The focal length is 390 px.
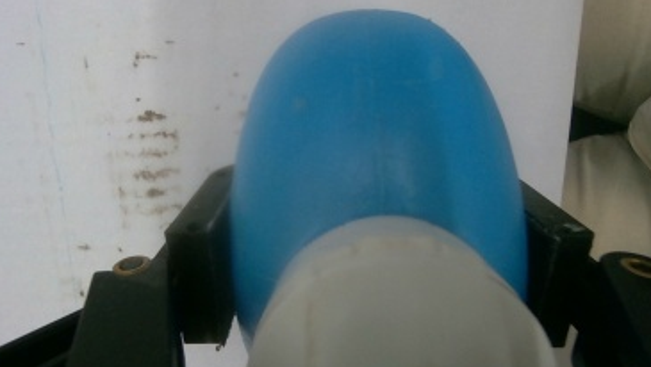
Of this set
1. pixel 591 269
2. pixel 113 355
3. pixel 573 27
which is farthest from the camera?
pixel 573 27

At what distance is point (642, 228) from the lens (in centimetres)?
33.1

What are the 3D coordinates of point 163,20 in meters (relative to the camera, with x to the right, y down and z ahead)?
(-0.090, -0.091, 0.211)

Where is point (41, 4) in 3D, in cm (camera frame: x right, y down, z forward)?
(-16.0, -10.1, 21.2)

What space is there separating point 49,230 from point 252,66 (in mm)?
165

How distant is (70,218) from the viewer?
0.236 metres

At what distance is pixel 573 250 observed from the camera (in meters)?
0.074

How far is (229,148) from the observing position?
22.3 centimetres

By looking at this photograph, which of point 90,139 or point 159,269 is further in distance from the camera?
point 90,139

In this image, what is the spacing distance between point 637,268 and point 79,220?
26.7cm

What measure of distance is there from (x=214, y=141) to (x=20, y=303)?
0.172 metres

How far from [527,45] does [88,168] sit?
26.1 cm

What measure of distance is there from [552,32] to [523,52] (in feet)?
0.057

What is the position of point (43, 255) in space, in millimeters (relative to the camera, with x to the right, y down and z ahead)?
(-179, 46, 241)

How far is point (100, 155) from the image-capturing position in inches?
8.95

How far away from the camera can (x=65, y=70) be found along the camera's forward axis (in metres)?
0.219

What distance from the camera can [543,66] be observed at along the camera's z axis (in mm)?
208

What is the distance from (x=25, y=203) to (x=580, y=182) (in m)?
0.432

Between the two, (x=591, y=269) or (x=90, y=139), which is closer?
(x=591, y=269)

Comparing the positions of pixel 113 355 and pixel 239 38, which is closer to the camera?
pixel 113 355

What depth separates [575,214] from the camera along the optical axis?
0.345 meters

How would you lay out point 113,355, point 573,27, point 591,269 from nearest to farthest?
point 113,355
point 591,269
point 573,27

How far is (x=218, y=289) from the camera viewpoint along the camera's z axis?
0.077 m
